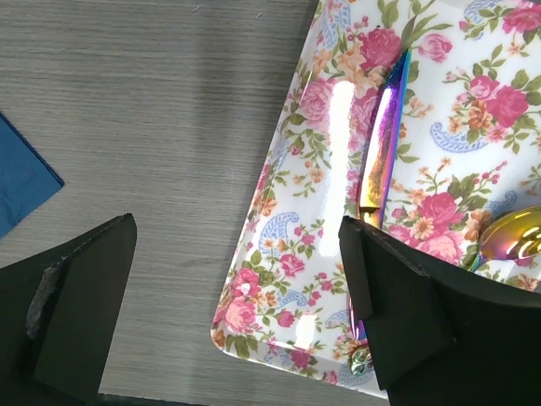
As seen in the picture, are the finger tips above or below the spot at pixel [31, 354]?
above
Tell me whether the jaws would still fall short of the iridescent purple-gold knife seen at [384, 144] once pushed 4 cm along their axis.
yes
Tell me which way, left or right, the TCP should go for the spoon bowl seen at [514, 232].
right
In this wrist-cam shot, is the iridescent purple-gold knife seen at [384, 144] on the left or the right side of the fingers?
right
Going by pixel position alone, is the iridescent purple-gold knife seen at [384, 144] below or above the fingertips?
above
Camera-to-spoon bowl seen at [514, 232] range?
about 24.8 cm
